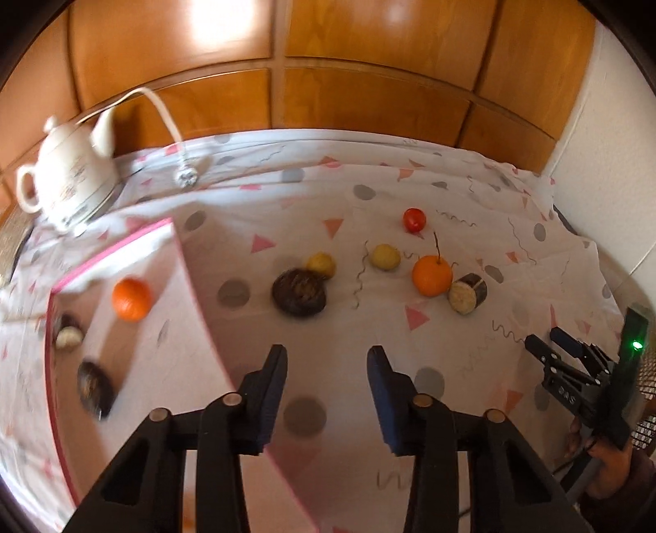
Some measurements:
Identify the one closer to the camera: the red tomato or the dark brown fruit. the dark brown fruit
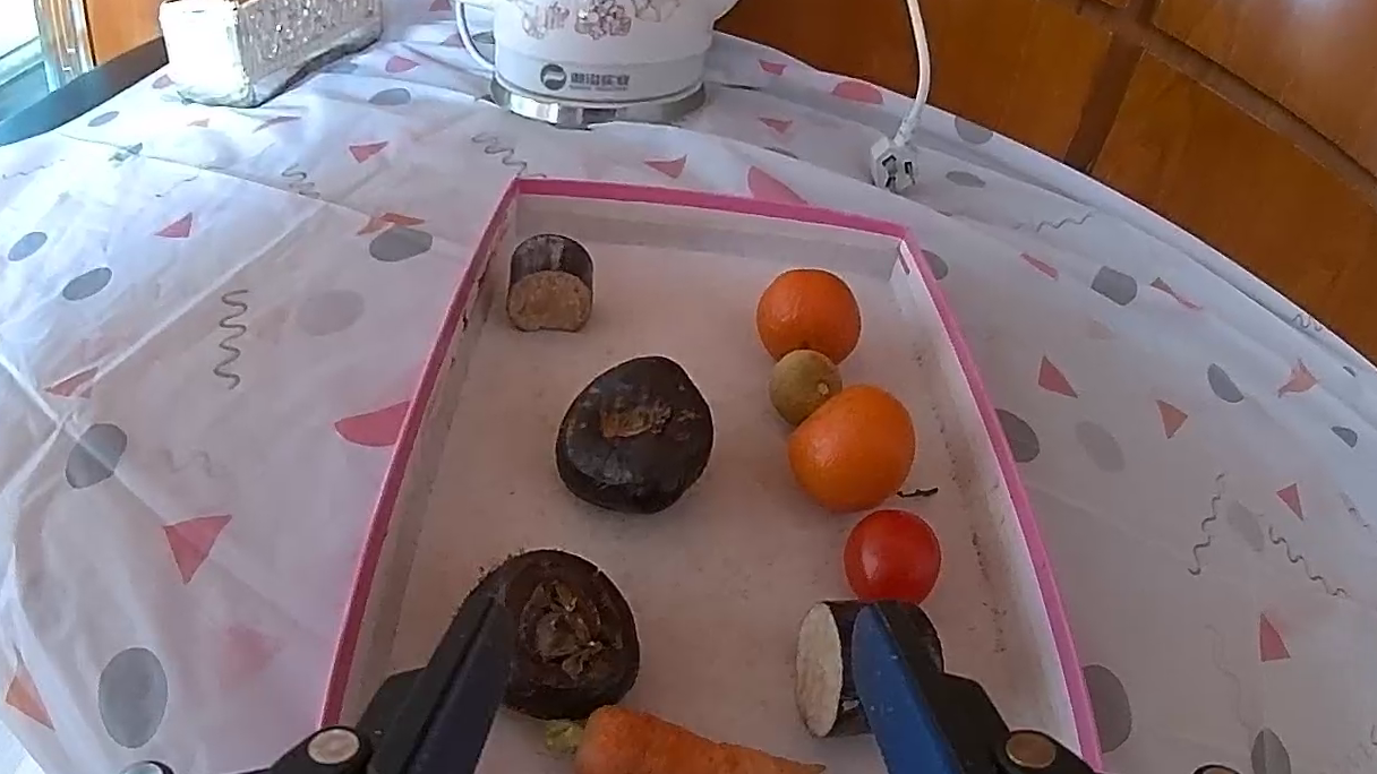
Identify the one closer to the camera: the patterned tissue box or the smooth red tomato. the smooth red tomato
